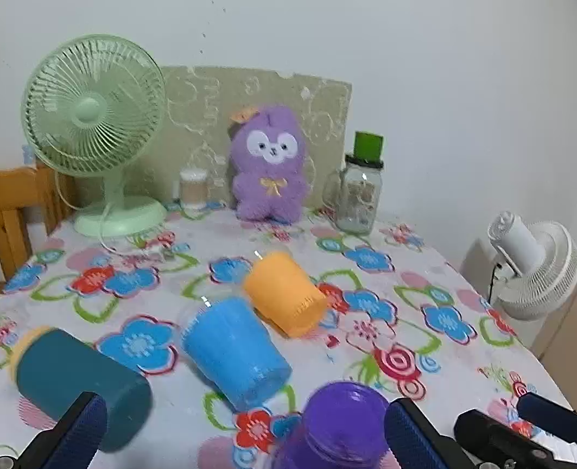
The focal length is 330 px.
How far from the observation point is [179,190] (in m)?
0.649

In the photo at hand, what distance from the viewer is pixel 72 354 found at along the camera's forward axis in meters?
0.190

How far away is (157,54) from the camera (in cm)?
54.7

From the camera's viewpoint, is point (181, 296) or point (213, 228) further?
point (213, 228)

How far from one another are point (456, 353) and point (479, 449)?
10.12 inches

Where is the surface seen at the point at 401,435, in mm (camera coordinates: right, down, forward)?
(40, 63, 91)

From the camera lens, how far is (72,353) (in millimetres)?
191

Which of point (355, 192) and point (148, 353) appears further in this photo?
point (355, 192)

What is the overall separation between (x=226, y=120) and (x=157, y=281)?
1.244 feet

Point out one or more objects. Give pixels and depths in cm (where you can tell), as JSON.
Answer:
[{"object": "orange cup", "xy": [284, 292], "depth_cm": 31.4}, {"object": "flowered table", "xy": [447, 268], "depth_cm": 54.9}, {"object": "blue cup", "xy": [235, 352], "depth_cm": 22.5}, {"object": "purple cup", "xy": [325, 450], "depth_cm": 13.5}, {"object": "teal cup", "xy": [81, 387]}]

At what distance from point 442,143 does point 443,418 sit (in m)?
0.673

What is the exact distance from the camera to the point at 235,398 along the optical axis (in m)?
0.213

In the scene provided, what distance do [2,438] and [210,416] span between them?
0.179 meters

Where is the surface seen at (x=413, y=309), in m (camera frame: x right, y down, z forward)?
(0.165, 0.091, 0.407)

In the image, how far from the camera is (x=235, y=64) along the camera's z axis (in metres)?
0.592

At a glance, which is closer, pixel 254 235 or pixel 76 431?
pixel 76 431

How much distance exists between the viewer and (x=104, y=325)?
0.300 m

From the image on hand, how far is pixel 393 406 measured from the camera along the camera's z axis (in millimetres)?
100
